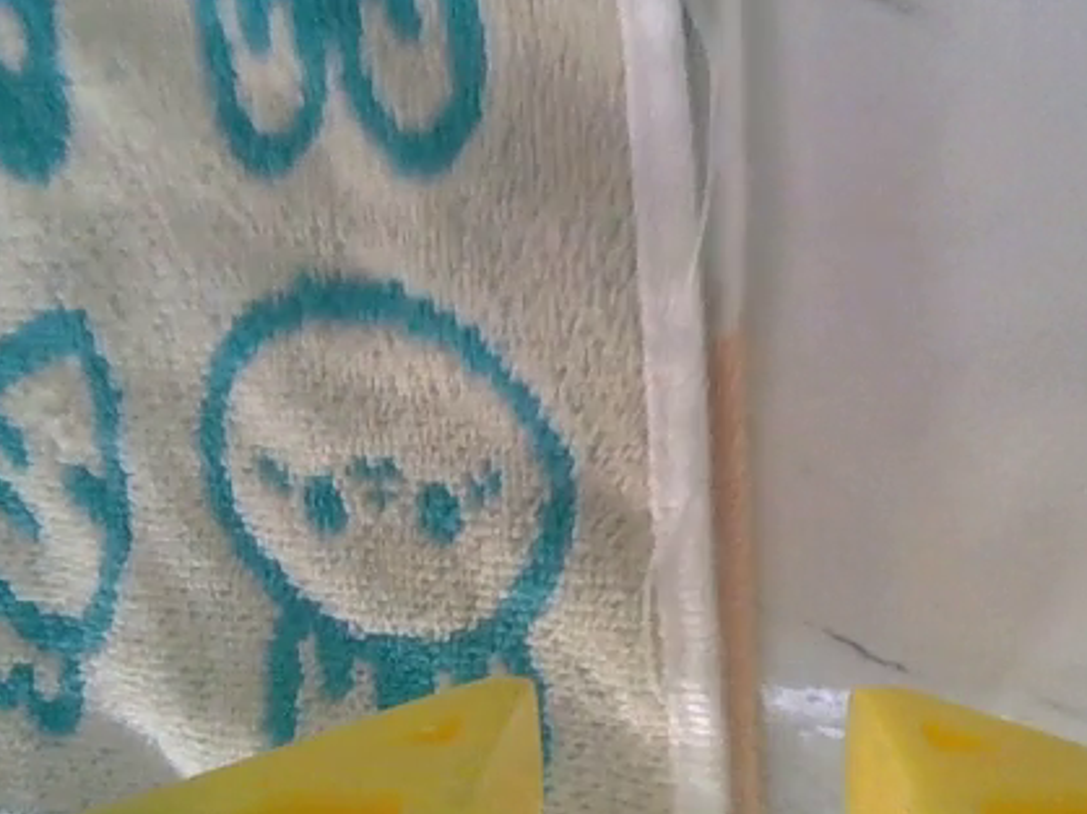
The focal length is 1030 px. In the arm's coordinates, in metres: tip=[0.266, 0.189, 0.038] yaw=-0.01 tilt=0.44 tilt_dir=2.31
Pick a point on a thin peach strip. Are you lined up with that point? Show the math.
Thin peach strip: at (734, 539)
Where the gripper would land: (761, 632)
Offset right in the image ~ -0.003 m
Offset up in the image ~ 0.010 m
Image right, in the arm's axes = (cos(yaw), sin(yaw)) = (cos(-0.01), sin(-0.01)) = (1.000, -0.010)
Image up, in the arm's axes = (-sin(yaw), cos(yaw)) = (0.010, 1.000)
Move = offset right * image right + offset up * image up = -0.003 * (1.000, -0.010) + 0.010 * (0.010, 1.000) = (-0.003, 0.010) m
Target = tip + move = (0.266, 0.189) + (-0.003, 0.010) = (0.263, 0.199) m
Distance to move = sqrt((-0.003)**2 + 0.010**2) = 0.010 m
Lined up (within 0.02 m)? 0.010 < 0.02, so yes
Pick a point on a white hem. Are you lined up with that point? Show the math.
White hem: at (651, 227)
Where the gripper would land: (761, 632)
Offset right in the image ~ -0.012 m
Offset up in the image ~ 0.045 m
Image right, in the arm's axes = (cos(yaw), sin(yaw)) = (cos(-0.01), sin(-0.01)) = (1.000, -0.010)
Image up, in the arm's axes = (-sin(yaw), cos(yaw)) = (0.010, 1.000)
Move = offset right * image right + offset up * image up = -0.012 * (1.000, -0.010) + 0.045 * (0.010, 1.000) = (-0.012, 0.045) m
Target = tip + move = (0.266, 0.189) + (-0.012, 0.045) = (0.254, 0.234) m
Distance to move = sqrt((-0.012)**2 + 0.045**2) = 0.047 m
Lined up (within 0.02 m)? 0.047 >= 0.02, so no
